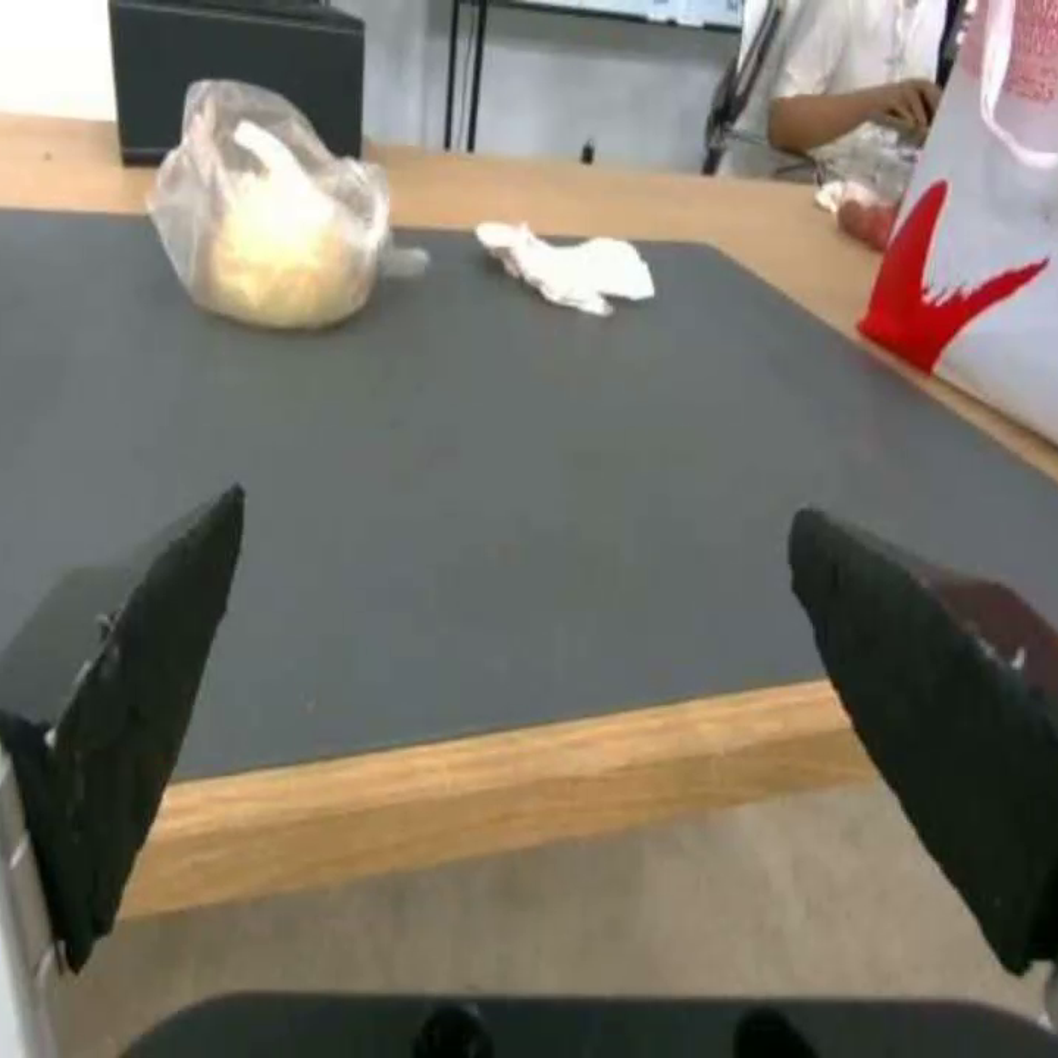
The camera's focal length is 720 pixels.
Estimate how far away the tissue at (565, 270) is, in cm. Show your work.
Real size ≈ 10.3 cm
Opposite edges: (494, 259), (652, 285)
Apparent size = √((652 − 494)² + (285 − 259)²) = 160 px
Depth = focal length × real size ÷ apparent size = 720 × 10.3 ÷ 160 = 46.4 cm
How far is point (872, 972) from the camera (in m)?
1.003
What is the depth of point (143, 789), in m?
0.096
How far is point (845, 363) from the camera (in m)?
0.434
